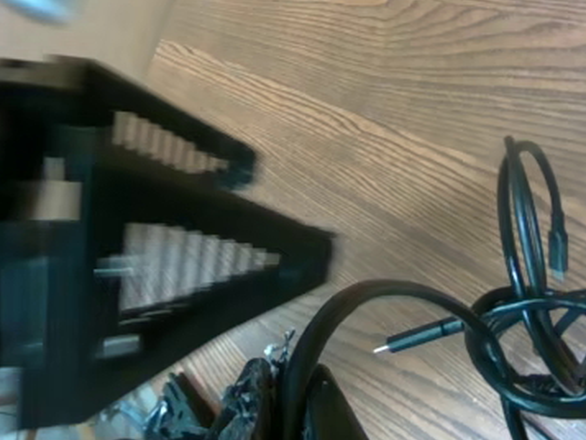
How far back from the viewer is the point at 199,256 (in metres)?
0.13

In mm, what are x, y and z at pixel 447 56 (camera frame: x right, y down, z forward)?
(136, -144, 460)

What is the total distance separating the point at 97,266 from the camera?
0.371 ft

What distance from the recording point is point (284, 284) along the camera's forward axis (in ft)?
0.50

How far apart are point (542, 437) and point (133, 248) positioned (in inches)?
13.40

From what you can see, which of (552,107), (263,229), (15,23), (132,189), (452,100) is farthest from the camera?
(15,23)

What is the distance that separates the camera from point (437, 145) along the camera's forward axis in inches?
17.78

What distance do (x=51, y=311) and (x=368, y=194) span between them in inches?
15.89

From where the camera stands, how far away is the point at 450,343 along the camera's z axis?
1.361 ft

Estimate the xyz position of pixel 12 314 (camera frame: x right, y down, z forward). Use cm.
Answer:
(-6.2, 2.1, 11.9)

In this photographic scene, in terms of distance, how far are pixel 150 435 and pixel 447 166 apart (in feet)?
1.45

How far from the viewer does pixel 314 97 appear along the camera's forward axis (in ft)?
1.88

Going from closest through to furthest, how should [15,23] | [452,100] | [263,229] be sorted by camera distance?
[263,229] → [452,100] → [15,23]

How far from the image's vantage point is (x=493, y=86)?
16.60 inches

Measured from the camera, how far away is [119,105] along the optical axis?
19.3cm

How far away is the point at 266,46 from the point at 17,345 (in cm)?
58.8

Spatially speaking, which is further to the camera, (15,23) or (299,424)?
(15,23)

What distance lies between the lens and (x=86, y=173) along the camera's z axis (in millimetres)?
105

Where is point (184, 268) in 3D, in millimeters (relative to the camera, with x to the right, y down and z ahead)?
(-27, 12, 133)

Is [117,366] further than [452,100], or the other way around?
[452,100]

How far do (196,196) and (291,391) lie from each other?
56mm

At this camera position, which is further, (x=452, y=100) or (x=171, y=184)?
(x=452, y=100)

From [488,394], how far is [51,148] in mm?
349
